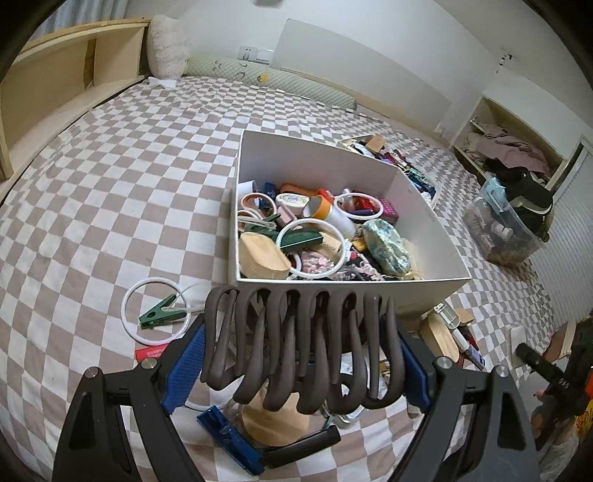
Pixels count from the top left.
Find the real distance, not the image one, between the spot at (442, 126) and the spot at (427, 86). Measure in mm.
About 354 mm
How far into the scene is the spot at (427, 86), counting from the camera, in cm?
About 93.5 cm
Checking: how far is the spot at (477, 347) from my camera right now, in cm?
About 30.3 cm
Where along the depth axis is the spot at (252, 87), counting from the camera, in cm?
About 79.4 cm
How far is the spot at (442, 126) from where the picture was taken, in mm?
About 1170 mm
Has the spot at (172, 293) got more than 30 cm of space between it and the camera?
No
